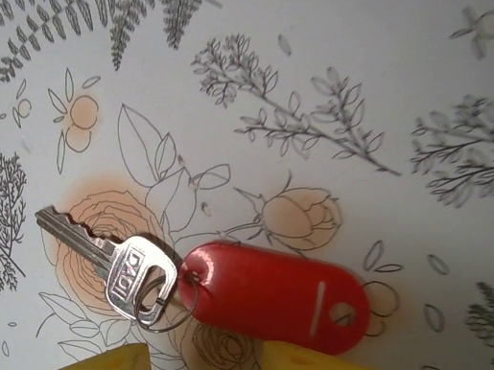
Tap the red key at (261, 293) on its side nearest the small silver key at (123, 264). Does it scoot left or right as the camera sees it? right
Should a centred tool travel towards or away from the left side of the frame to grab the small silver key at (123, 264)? towards
